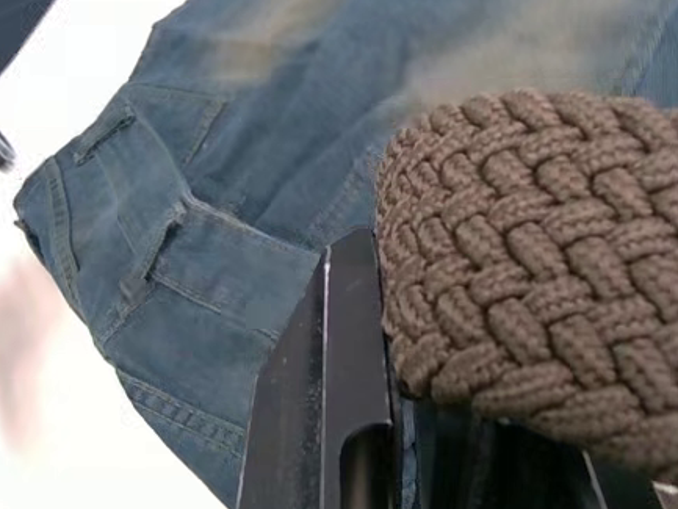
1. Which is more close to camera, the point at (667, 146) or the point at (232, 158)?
The point at (667, 146).
